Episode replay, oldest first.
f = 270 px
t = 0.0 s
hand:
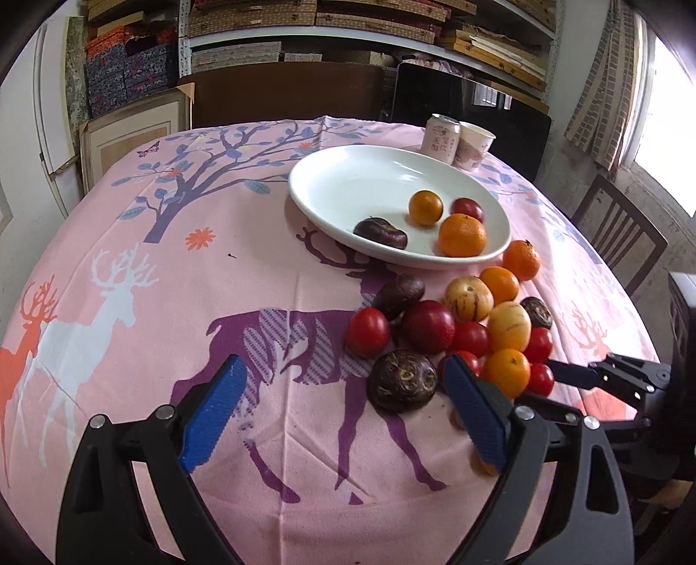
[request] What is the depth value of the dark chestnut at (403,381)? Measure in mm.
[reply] Approximately 146 mm
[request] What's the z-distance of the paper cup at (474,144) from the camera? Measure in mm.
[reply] Approximately 394 mm
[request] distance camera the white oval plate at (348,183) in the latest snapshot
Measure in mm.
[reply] Approximately 322 mm
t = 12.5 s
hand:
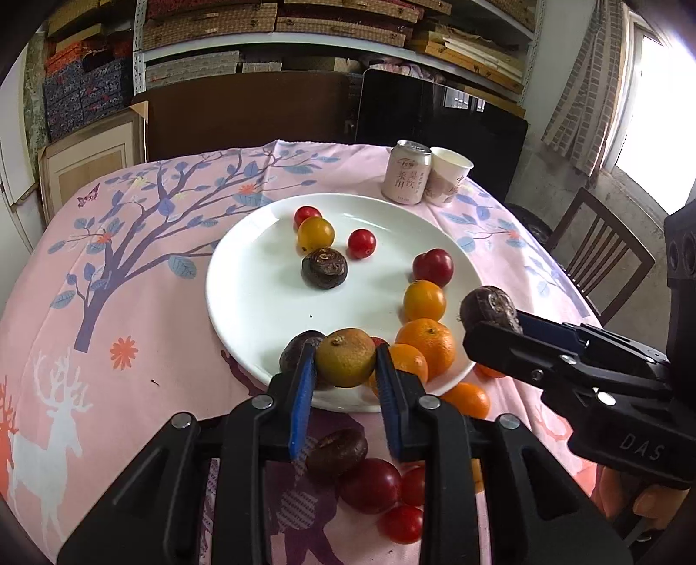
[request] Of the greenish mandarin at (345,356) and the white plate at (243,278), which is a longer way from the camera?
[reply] The white plate
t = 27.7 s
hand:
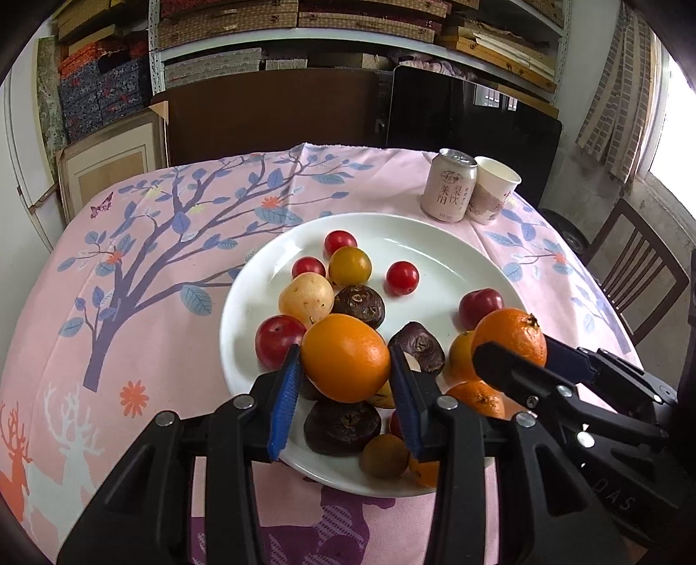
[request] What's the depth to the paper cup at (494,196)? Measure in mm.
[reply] Approximately 307 mm
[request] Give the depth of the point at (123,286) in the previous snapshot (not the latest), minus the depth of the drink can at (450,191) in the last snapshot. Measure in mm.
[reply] -93 mm
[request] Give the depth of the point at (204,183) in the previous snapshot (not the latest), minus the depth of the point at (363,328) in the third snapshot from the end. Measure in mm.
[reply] 202 mm
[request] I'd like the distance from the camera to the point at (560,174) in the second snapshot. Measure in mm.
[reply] Approximately 1009 mm
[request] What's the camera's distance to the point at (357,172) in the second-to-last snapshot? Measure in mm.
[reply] Approximately 440 mm
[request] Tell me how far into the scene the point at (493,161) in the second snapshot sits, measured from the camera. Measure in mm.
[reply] Approximately 1144 mm
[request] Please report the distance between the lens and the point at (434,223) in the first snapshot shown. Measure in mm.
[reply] Approximately 269 mm
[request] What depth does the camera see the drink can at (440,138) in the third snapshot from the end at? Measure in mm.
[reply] Approximately 391 mm
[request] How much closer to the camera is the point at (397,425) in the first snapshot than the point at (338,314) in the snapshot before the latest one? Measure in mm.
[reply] 84 mm
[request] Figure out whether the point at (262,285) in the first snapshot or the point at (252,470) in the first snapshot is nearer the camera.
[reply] The point at (252,470) in the first snapshot
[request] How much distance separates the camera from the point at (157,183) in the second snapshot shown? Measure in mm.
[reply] Approximately 351 mm
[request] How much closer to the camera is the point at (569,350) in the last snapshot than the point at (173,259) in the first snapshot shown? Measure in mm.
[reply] 108 mm
